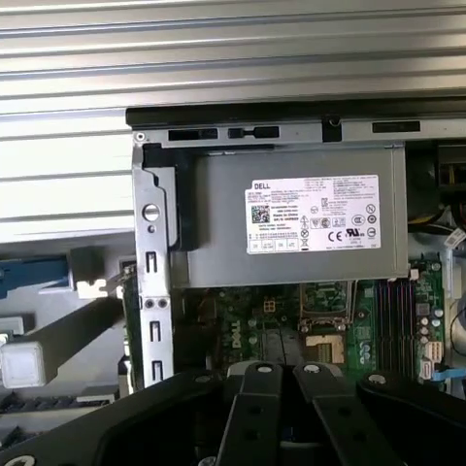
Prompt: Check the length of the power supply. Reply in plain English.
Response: Lengthwise, the power supply comes in at around 12.2 centimetres.

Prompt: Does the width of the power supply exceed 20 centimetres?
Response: nope

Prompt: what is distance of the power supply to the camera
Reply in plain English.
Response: Seen from the camera, the power supply lies at a depth of 22.3 centimetres.

